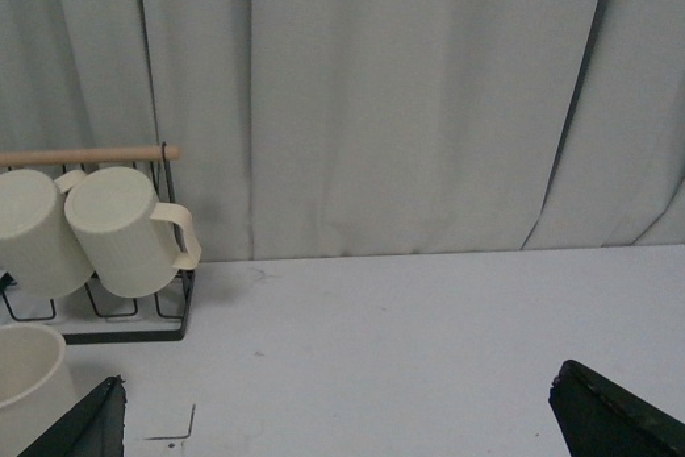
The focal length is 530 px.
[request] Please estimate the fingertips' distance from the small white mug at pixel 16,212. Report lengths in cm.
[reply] around 39.3 centimetres
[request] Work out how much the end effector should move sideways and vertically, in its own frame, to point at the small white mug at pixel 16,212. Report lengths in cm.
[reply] left 21.9 centimetres, down 10.7 centimetres
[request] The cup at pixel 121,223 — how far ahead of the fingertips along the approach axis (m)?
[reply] around 0.300 metres
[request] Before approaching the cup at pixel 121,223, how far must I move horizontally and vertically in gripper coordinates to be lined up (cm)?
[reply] left 13.2 centimetres, down 11.2 centimetres
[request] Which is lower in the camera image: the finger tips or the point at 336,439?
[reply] the point at 336,439
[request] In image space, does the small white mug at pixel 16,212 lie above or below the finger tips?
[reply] above
